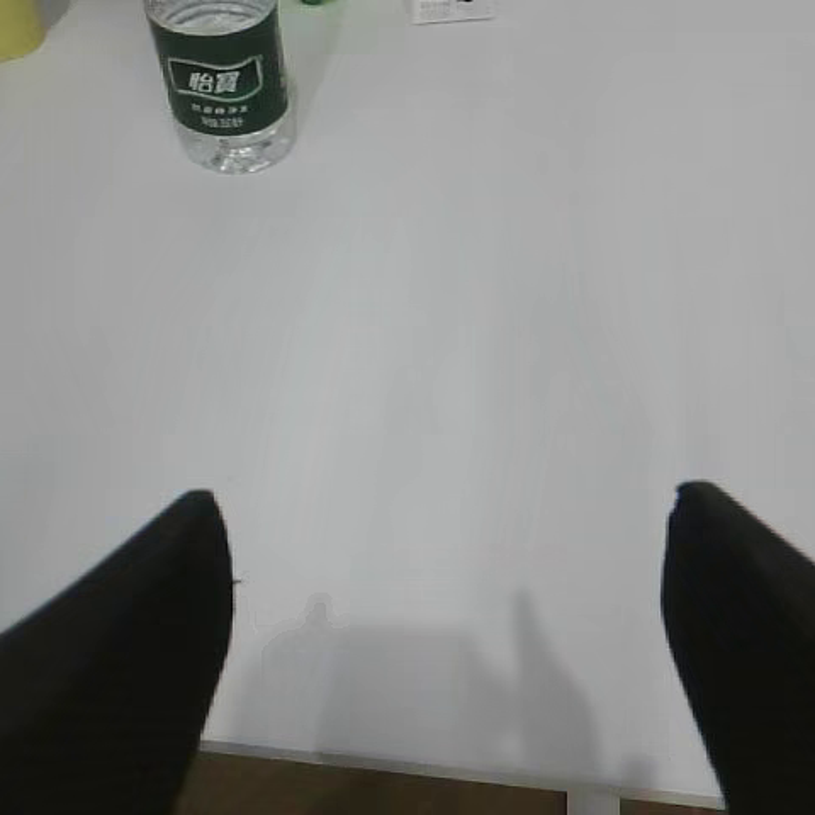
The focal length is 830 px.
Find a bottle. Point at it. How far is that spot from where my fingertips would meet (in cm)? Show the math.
Where the fingertips would meet: at (454, 551), depth ≈ 12.1 cm
Bottle: at (218, 46), depth ≈ 35.2 cm
Forward = object depth - fingertip depth = 35.2 - 12.1 = 23.1 cm
Right of the fingertips ≈ -10.1 cm
Down from the fingertips ≈ -16.4 cm
Total distance = √(forward² + right² + down²) = √(23.1² + (-10.1)² + (-16.4)²) = 30.1 cm
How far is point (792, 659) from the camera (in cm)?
8.3
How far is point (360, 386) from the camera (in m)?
0.345
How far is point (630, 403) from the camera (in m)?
0.343
